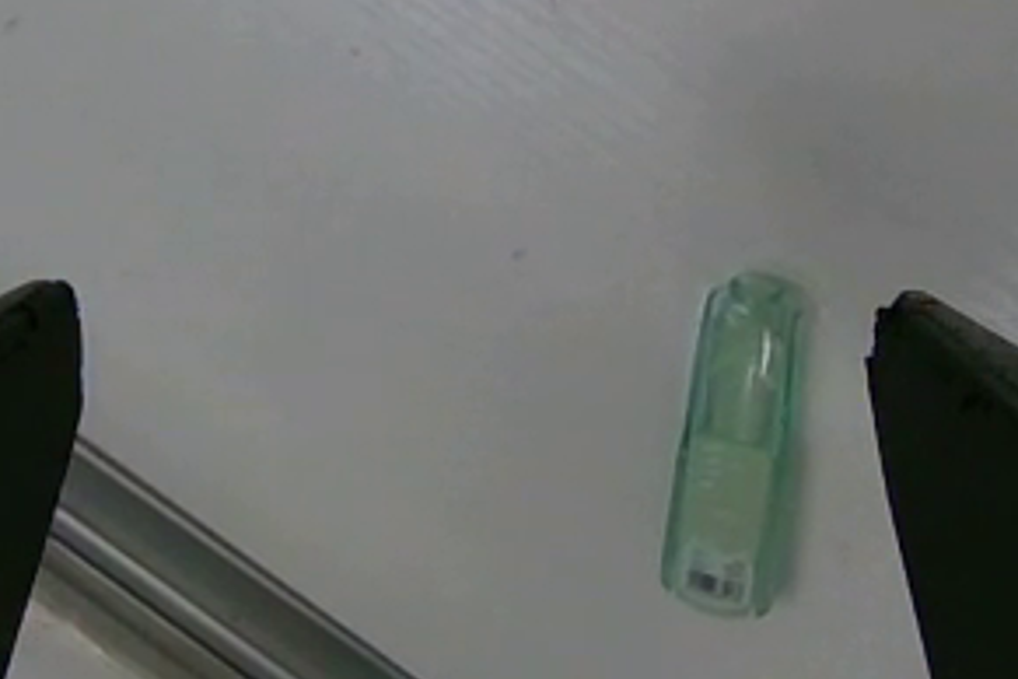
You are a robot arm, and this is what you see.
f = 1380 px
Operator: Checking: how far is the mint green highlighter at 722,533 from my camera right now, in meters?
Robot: 0.310 meters
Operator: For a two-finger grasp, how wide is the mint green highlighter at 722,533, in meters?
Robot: 0.024 meters
